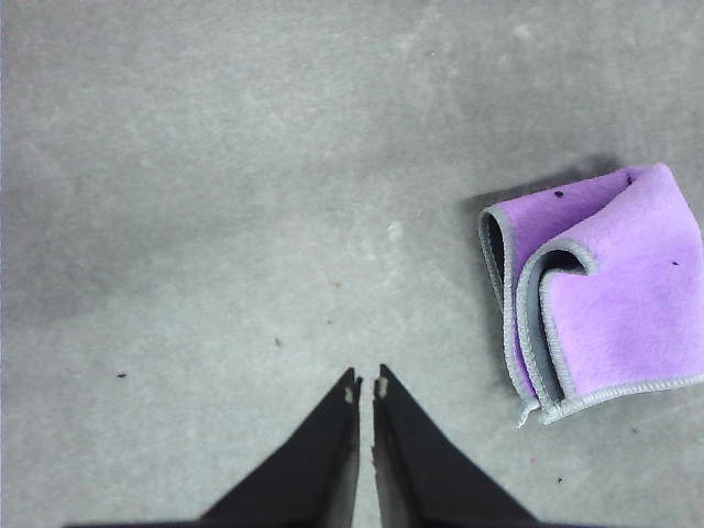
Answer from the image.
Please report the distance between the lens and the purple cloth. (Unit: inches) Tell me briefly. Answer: That's 11.0 inches.
